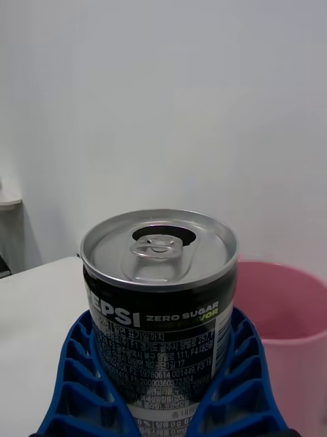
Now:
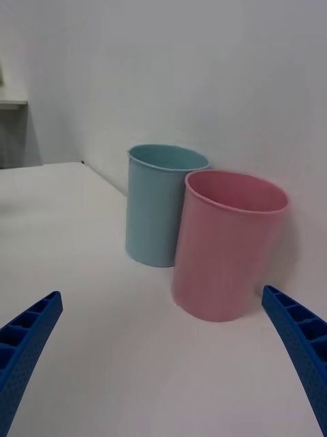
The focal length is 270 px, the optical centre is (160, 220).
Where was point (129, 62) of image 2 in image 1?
[106, 150]
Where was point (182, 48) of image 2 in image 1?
[157, 128]
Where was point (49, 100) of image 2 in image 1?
[40, 196]
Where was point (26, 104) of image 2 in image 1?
[20, 202]
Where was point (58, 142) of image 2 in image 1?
[53, 235]
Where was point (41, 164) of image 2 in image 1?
[41, 258]
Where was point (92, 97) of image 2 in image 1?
[77, 189]
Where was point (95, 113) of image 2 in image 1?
[82, 204]
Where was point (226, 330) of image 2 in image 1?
out of view
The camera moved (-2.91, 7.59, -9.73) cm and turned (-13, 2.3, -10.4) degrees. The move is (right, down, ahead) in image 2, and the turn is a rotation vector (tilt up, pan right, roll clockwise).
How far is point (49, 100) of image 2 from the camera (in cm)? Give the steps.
In image 1: (40, 196)
Lens distortion: small
With the camera's turn undone = (40, 196) rotated by (13, -2.3, 10.4) degrees = (32, 106)
Disparity in x = 32 - 49 = -17 px
Pixels from centre = 32 - 160 = -128 px
Depth = (focal length * move right - pixels from centre * move ahead) / disparity = (270 * (-2.91) - (-128) * (-9.73)) / (-17) = (-785.7 - 1245.44) / (-17) = -2031.14 / (-17) = 119.5 cm
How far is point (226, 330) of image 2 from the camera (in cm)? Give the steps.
In image 1: out of view, so can't triangulate
Depth by eye ~ 44.9 cm
